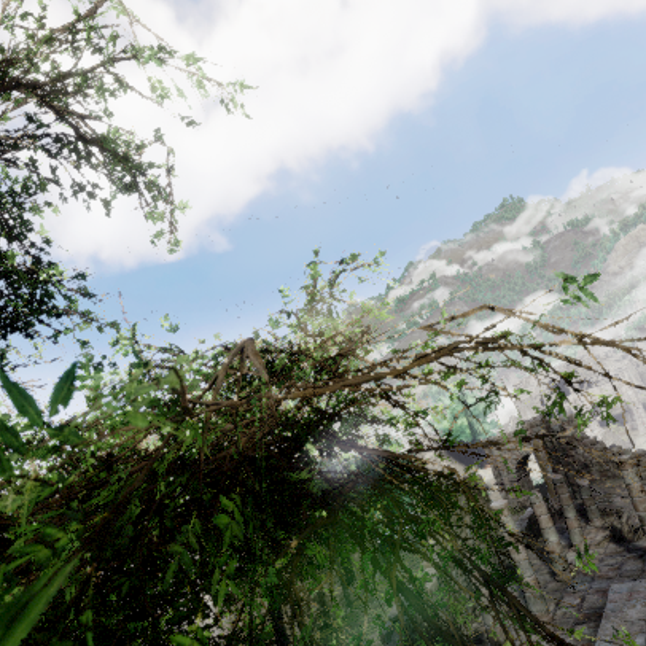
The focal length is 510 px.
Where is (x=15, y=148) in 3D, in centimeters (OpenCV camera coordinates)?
(-170, -94, 295)

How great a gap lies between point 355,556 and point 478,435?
4738 cm

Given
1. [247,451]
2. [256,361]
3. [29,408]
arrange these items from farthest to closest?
[247,451] > [256,361] > [29,408]

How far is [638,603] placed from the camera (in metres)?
14.2

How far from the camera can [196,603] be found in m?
1.00

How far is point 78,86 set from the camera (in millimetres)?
2908

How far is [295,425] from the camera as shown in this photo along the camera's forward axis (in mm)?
1953

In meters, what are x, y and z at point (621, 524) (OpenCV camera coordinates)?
(13.47, 9.15, 21.91)

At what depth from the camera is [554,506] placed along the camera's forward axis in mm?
28480

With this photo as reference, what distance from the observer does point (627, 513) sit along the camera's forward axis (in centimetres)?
2284

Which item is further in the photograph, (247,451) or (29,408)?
(247,451)

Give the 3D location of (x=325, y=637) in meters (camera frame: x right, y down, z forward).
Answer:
(0.13, 16.94, 25.75)

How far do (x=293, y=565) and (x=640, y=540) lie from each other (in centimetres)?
2448

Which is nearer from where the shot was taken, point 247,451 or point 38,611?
point 38,611

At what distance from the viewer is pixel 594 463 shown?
29068mm

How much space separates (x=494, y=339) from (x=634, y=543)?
2424 cm

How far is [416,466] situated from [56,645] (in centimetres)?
140

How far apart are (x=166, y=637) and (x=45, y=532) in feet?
20.7

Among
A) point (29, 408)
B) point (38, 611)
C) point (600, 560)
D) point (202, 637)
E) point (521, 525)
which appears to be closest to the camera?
point (38, 611)

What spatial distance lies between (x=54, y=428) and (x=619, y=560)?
23386mm

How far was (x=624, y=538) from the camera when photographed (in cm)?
2092

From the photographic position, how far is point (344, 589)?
29.6 m

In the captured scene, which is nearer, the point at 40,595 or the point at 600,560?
the point at 40,595
